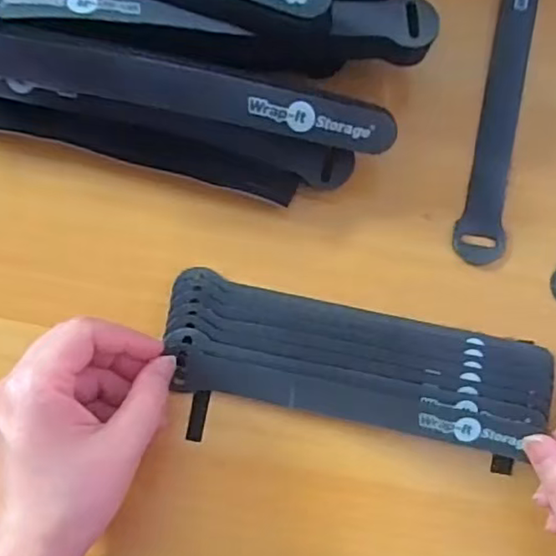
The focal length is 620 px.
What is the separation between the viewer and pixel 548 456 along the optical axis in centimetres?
27.5

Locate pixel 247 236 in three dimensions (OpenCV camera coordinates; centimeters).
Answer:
(-1.6, -2.0, 34.2)

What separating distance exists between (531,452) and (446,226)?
12.6cm

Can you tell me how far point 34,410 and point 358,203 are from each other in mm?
193

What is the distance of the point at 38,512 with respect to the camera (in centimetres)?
25.2

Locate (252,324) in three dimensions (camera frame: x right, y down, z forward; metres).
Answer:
(-0.013, 0.026, 0.320)

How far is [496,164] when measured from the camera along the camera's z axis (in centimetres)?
34.1

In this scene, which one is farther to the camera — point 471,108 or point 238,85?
point 471,108

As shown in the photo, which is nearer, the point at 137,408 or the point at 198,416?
the point at 137,408

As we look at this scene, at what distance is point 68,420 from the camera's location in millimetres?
265

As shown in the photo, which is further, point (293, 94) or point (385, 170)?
point (385, 170)

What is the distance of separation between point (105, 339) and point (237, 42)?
149 millimetres

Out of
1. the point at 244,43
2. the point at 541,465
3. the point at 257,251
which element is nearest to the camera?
the point at 541,465

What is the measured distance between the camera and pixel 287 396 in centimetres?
31.0

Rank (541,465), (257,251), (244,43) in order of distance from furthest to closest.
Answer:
(257,251)
(244,43)
(541,465)

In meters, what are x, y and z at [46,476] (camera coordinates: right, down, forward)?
(-0.097, 0.084, 0.254)

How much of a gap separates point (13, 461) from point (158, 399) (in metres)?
0.068

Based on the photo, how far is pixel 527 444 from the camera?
280 mm

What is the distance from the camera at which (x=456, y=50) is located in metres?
0.361

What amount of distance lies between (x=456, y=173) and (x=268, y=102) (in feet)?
0.360

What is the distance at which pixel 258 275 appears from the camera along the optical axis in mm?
334

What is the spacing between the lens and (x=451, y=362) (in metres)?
0.317

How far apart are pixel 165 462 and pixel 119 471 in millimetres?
49
